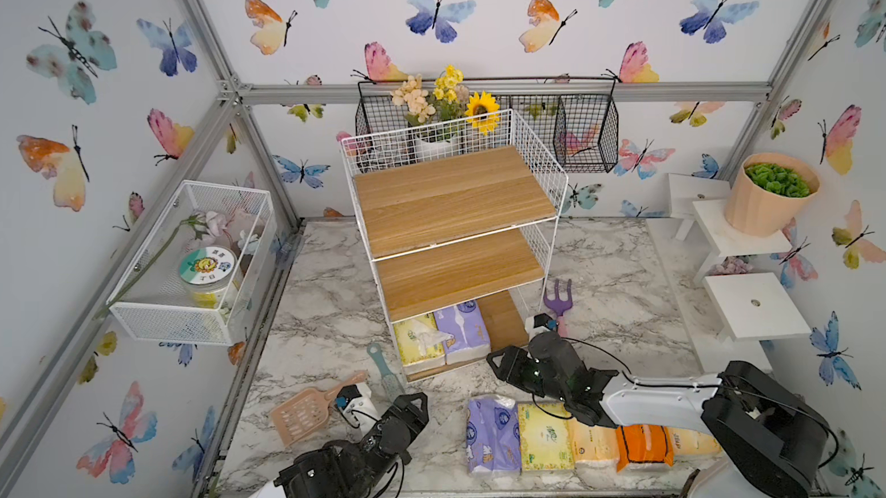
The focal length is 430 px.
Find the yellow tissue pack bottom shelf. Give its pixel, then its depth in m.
(420, 339), 0.909 m
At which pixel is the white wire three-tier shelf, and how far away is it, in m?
(462, 212), 0.672 m
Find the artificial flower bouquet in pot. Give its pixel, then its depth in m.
(438, 110), 0.869 m
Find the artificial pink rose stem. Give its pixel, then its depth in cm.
(238, 228), 80.0 cm
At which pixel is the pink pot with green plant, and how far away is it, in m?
(767, 193), 0.792 m
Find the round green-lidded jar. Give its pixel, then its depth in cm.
(206, 271), 65.9 cm
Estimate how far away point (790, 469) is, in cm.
43.6
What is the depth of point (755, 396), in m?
0.472
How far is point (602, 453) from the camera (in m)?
0.800
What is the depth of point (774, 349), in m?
0.982
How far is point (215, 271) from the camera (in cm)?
66.4
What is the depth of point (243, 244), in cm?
76.0
